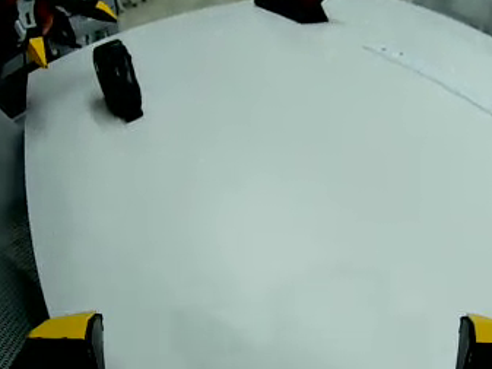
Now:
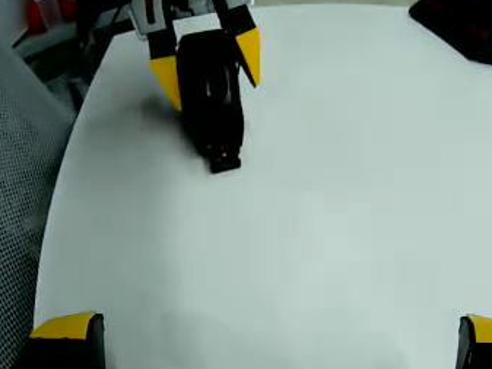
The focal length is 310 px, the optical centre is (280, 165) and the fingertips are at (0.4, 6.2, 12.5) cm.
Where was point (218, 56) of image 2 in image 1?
[121, 54]
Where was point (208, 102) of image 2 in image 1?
[120, 83]
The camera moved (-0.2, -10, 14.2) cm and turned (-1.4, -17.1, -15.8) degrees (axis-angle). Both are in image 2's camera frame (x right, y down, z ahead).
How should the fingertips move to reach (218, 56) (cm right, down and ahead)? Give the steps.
Match in image 1: (121, 54)
Lens distortion: too large to triangulate
Estimated depth ≈ 22.1 cm
Right of the camera ≈ -4.7 cm
Down from the camera ≈ -8.3 cm
Offset = (right, down, depth) − fingertips = (-4.7, -8.3, 22.1) − (0.4, 6.2, 12.5) = (-5.1, -14.5, 9.6) cm
Between the fingers? no
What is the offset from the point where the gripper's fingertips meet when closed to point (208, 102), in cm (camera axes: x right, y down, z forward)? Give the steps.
Match in image 1: (120, 83)
Lens distortion: too large to triangulate
Estimated depth ≈ 22.2 cm
Right of the camera ≈ -5.4 cm
Down from the camera ≈ -4.6 cm
Offset = (right, down, depth) − fingertips = (-5.4, -4.6, 22.2) − (0.4, 6.2, 12.5) = (-5.8, -10.8, 9.7) cm
Between the fingers? no
